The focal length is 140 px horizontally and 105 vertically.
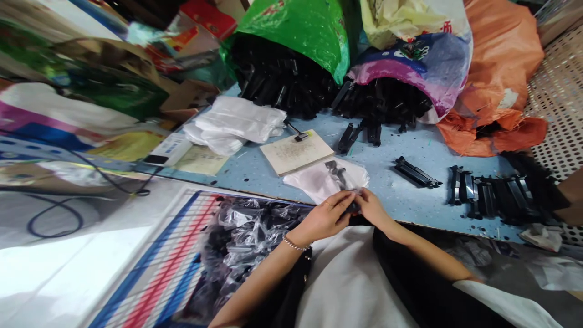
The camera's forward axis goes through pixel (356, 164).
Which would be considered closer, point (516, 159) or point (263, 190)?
point (263, 190)

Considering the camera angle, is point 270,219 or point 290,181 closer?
point 290,181

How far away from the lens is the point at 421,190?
465 mm

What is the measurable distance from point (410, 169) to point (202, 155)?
2.270ft

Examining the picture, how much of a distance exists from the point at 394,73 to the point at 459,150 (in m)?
0.397

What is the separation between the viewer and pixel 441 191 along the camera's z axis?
0.469m

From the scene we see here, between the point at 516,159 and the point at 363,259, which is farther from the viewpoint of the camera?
the point at 516,159

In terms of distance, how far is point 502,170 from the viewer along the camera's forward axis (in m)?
0.516

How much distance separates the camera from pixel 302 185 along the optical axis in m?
0.437

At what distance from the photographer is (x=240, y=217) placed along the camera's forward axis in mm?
664

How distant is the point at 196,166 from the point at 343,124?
20.59 inches

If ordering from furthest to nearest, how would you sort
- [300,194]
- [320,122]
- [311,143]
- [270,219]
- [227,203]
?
[227,203] > [270,219] > [320,122] > [311,143] > [300,194]

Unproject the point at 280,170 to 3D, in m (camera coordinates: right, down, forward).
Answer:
(-0.233, 0.024, 0.440)

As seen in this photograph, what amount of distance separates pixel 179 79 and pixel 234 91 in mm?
837

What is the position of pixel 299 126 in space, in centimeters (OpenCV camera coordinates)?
(-21.8, -18.9, 54.5)

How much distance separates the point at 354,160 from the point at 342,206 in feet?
0.760

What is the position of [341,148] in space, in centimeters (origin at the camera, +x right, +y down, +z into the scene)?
(-4.9, -7.0, 48.2)

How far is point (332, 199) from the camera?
31.0cm

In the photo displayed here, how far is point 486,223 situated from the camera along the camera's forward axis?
427 mm

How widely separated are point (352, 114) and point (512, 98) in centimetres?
58.0

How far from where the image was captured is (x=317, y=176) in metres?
0.438

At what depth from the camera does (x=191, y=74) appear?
1.008 meters

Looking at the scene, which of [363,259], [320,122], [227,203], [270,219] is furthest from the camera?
[227,203]
